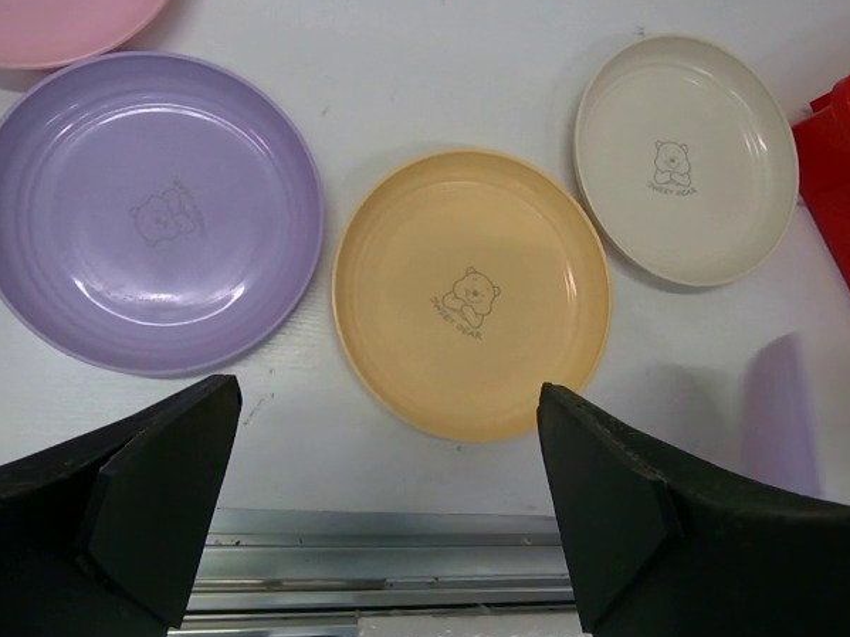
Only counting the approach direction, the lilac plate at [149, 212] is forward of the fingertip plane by 196 millimeters.
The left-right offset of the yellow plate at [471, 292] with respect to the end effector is 50 millimeters right.
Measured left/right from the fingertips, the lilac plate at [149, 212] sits 158 millimeters left.
